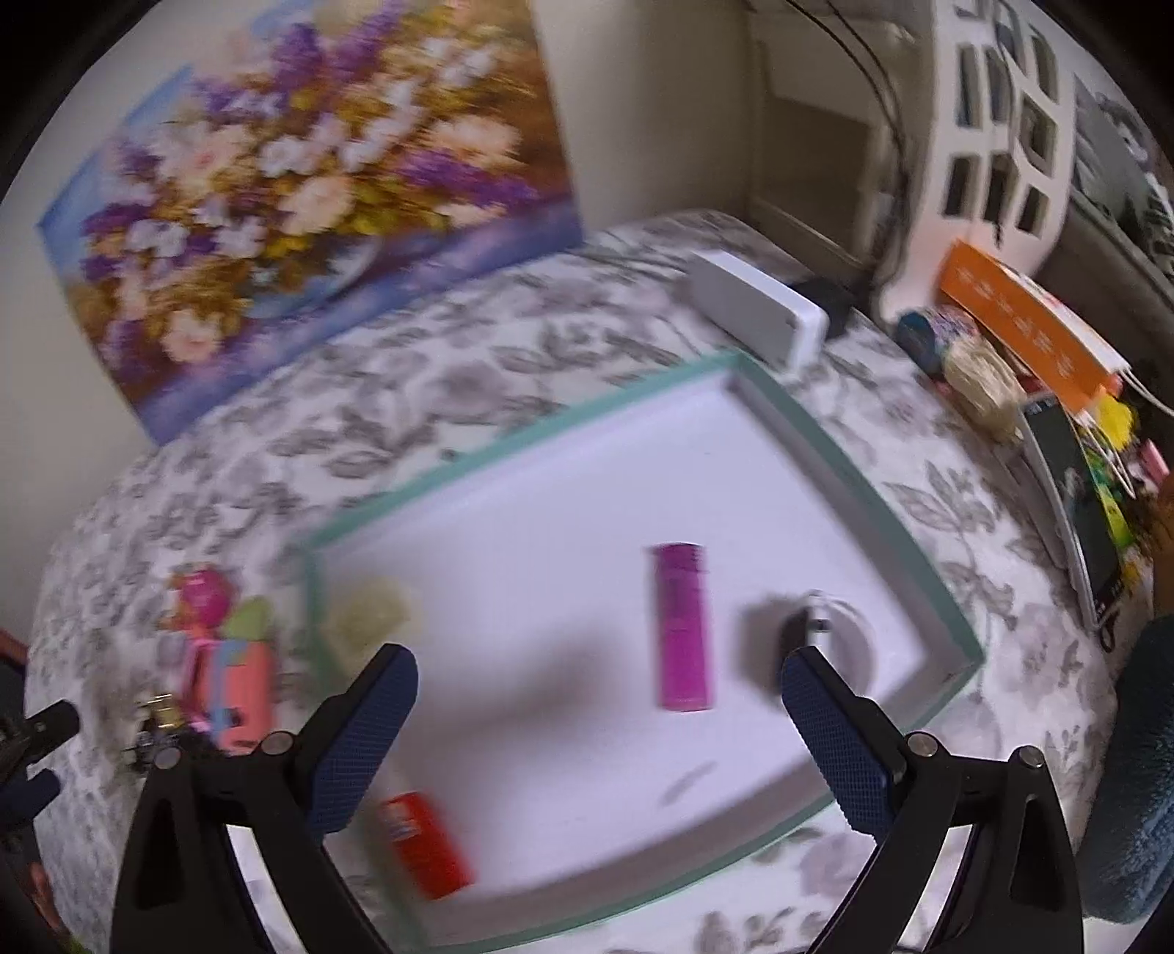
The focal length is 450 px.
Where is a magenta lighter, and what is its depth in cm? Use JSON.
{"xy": [683, 624], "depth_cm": 19.7}
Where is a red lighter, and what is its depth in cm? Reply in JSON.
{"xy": [426, 845], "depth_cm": 14.6}
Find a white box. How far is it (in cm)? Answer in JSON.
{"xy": [760, 312], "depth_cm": 27.4}
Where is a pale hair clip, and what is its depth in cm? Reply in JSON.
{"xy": [367, 617], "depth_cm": 19.9}
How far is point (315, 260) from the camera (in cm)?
32.5
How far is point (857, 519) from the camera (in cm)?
21.4
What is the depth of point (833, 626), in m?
0.188
